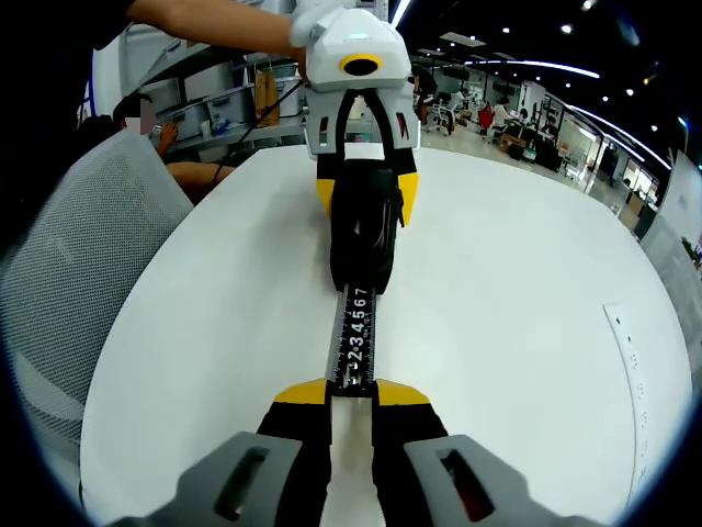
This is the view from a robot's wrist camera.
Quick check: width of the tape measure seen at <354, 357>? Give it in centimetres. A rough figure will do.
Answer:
~2 cm.
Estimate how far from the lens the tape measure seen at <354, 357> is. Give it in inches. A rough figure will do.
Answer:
~5 in.
